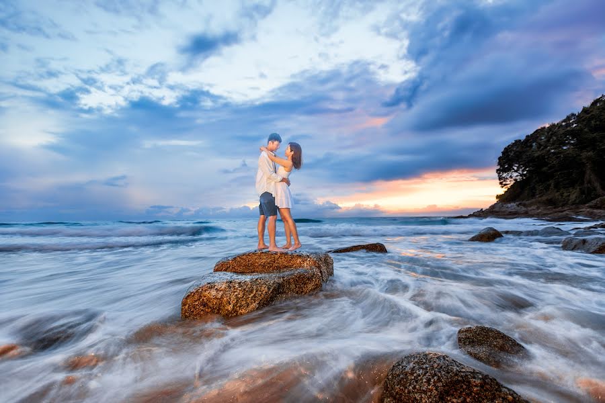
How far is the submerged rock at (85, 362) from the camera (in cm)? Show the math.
Edges: (66, 365), (101, 357)
True size ≈ 31.9 cm
Size in the image = √((101 - 66)² + (365 - 357)²) = 36 px
Focal length ≈ 280 px
Depth = focal length × true size / size in the image = 280 × 31.9 / 36 = 248.1 cm
